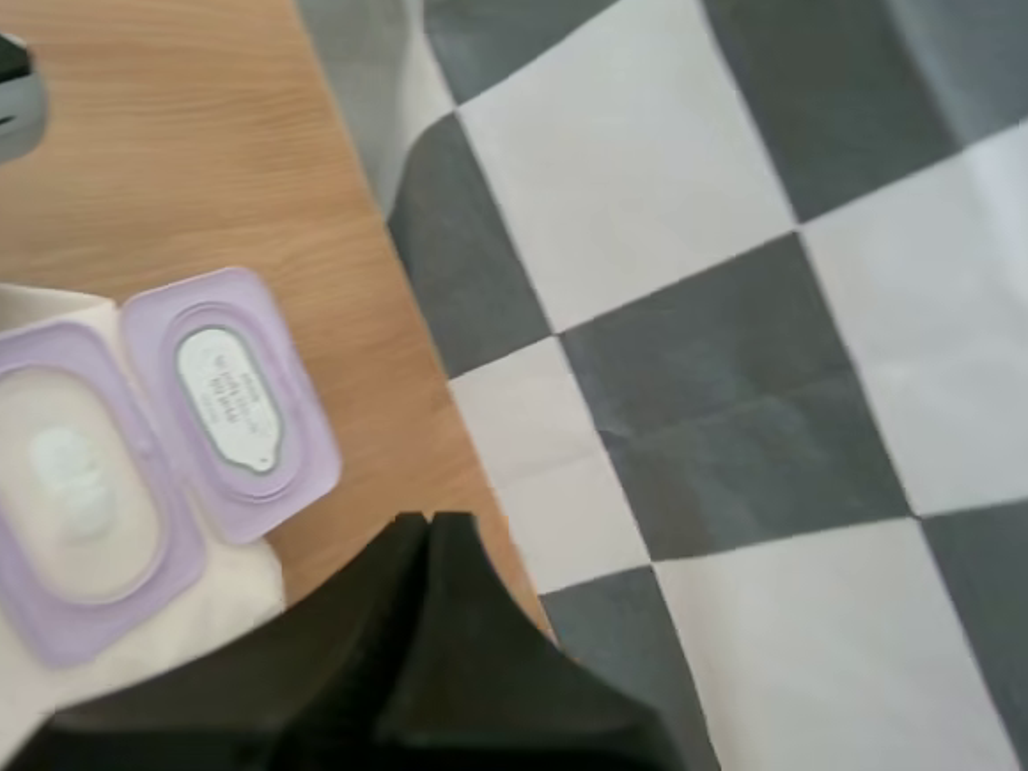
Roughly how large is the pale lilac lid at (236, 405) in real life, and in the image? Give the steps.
Real span ≈ 11.0 cm
Opposite edges: (181, 282), (287, 516)
Apparent span = √((287 - 181)² + (516 - 282)²) = 257 px
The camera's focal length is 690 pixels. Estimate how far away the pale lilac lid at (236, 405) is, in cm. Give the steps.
Depth = focal length · real span / apparent span = 690 · 11.0 / 257 = 29.5 cm
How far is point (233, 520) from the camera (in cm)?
28.3
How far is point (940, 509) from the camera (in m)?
0.325
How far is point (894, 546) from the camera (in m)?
0.340
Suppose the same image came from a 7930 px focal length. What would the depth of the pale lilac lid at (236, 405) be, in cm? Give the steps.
Depth = focal length · real span / apparent span = 7930 · 11.0 / 257 = 339.4 cm
